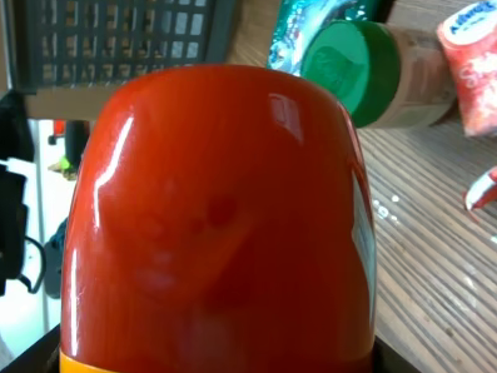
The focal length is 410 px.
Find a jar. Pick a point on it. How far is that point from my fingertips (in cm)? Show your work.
Where the fingertips would meet: pixel (211, 334), depth ≈ 9.5 cm
Jar: pixel (373, 61), depth ≈ 22.6 cm
Forward = object depth - fingertip depth = 22.6 - 9.5 = 13.1 cm
Right of the fingertips ≈ 9.0 cm
Down from the fingertips ≈ -10.4 cm
Total distance = √(forward² + right² + down²) = √(13.1² + 9.0² + (-10.4)²) = 19.0 cm
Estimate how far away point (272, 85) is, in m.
0.074
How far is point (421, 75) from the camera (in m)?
0.241
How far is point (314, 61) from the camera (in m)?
0.268
